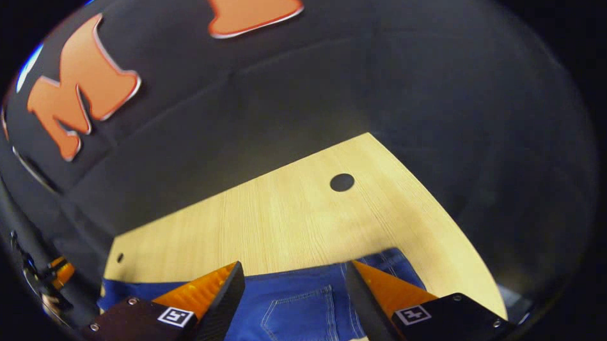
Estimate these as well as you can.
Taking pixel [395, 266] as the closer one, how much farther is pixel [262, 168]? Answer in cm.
19.7
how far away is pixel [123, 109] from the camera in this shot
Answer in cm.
25.4
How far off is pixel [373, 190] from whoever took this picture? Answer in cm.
40.7
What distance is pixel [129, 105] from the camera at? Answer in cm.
25.5
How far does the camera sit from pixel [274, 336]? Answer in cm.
20.5
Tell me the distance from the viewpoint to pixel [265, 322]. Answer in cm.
23.1
